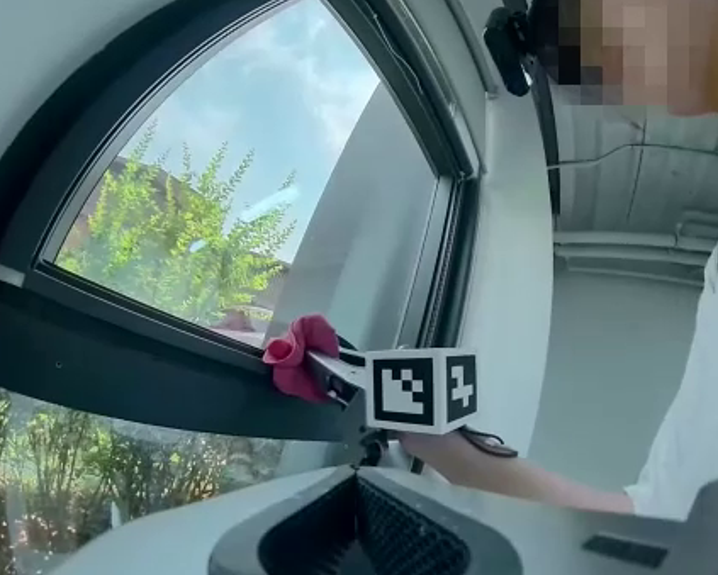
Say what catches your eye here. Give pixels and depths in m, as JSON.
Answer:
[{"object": "frame bar", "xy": [116, 362], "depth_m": 0.152}, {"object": "cloth", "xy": [299, 358], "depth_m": 0.273}]

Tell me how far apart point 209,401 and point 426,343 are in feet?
1.666

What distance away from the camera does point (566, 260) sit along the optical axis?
1.856 m

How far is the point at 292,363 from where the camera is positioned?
26.8cm

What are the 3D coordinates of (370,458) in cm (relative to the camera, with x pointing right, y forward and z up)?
(1.3, 21.8, -17.0)

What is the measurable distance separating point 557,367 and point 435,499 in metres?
2.186

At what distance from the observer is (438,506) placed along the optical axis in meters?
0.060

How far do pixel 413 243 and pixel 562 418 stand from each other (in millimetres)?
1764

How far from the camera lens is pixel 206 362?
0.213 m

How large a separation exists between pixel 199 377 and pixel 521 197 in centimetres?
91.5

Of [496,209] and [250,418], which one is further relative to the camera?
[496,209]

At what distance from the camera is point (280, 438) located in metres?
0.279

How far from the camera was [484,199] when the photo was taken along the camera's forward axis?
0.808m

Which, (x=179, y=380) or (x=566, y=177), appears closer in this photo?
(x=179, y=380)

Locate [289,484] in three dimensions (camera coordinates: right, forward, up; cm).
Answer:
(-2.7, 7.7, -7.4)

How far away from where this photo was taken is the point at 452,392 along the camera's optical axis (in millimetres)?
175

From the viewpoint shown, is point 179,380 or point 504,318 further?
point 504,318

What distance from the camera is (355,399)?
0.209 meters
